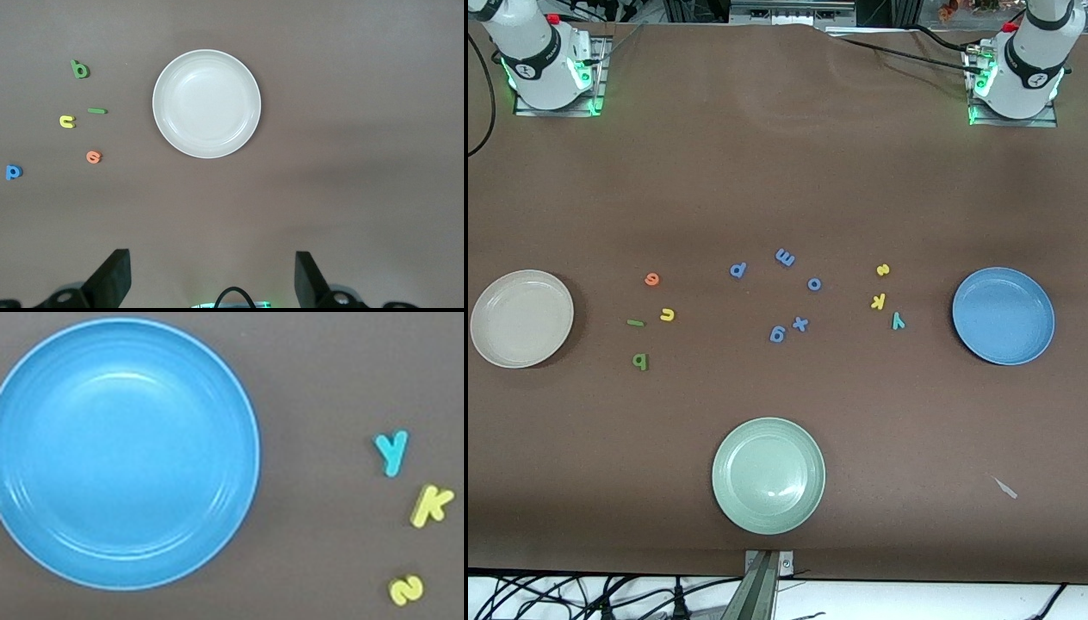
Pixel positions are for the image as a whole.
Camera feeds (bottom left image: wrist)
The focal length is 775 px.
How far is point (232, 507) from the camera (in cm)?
56.5
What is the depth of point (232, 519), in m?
0.565
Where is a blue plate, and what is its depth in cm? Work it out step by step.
Pixel: (124, 456)
Opposite edges: (121, 319), (121, 589)
Size in the image = 589 - 319 = 270 px
Real size: about 19.6 cm
Distance from the camera = focal length * real size / size in the image = 775 * 19.6 / 270 = 56.3 cm
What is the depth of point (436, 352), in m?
0.561
